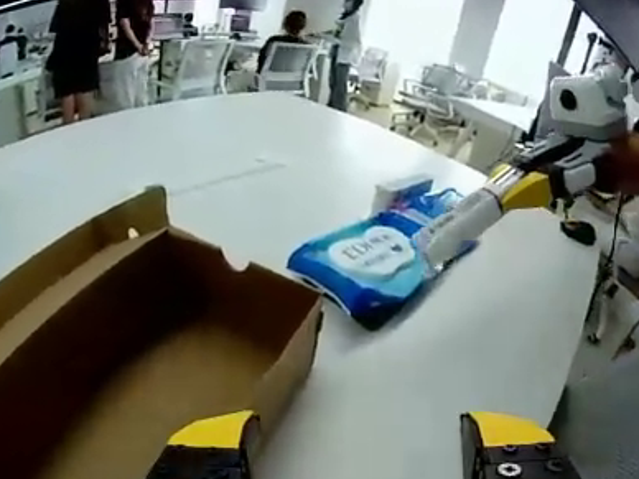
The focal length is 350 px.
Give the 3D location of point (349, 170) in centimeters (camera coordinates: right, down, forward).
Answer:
(5.7, -13.5, 66.5)

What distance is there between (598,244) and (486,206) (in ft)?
1.92

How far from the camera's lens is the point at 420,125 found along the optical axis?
12.714 ft

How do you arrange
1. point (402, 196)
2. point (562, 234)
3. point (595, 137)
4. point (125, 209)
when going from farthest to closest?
point (562, 234) > point (402, 196) > point (125, 209) > point (595, 137)

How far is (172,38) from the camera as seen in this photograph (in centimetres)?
272.8

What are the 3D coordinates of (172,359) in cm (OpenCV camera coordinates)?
(-13.2, 10.2, 27.3)

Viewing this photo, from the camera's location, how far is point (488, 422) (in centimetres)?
8.9

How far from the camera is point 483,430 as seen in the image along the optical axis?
85 mm

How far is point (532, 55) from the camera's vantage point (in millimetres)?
3522

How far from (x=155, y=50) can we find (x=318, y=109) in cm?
289.6

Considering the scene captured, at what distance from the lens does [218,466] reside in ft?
0.24

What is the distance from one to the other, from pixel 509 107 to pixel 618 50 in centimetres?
236.9

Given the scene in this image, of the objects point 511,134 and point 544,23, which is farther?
point 544,23

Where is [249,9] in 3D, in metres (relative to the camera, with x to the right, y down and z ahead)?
(-0.870, -2.601, 3.256)

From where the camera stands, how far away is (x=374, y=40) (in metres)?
4.91

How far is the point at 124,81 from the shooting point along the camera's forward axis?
2221mm

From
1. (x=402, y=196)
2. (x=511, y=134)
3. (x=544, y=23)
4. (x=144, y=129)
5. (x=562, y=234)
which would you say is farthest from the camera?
(x=544, y=23)

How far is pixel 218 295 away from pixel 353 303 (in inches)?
4.87

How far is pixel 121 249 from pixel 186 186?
0.29 m

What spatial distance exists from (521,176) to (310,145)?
1.781 feet

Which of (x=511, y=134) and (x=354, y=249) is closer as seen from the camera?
(x=354, y=249)

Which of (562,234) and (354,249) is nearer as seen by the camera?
(354,249)

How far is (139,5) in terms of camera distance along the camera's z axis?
1.96m
